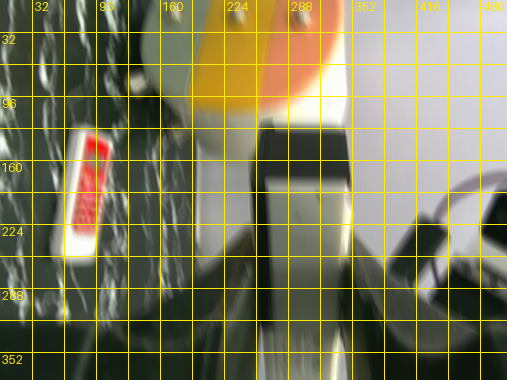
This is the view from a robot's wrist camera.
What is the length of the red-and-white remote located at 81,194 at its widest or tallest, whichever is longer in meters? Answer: 0.133
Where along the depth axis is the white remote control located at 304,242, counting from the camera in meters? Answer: 0.109
